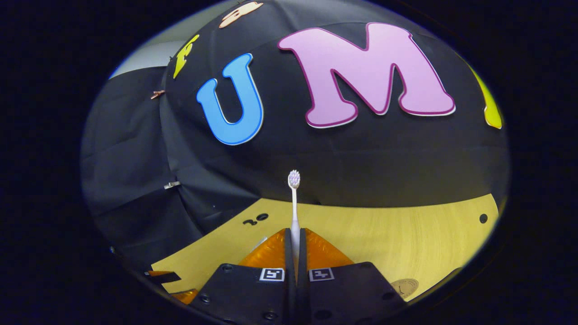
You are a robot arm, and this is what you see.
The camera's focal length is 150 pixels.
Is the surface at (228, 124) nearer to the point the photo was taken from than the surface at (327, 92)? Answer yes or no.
No
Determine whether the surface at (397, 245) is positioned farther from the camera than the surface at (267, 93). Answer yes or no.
No
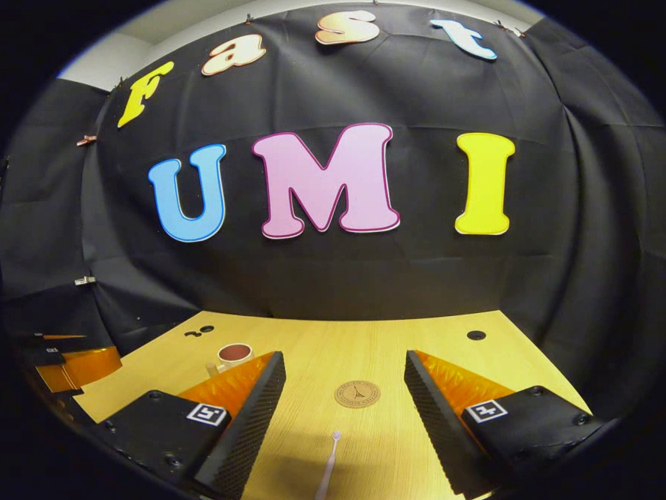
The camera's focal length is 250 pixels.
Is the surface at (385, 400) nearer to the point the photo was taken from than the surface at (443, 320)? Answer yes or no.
Yes
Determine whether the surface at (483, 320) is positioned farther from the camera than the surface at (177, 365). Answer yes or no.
Yes
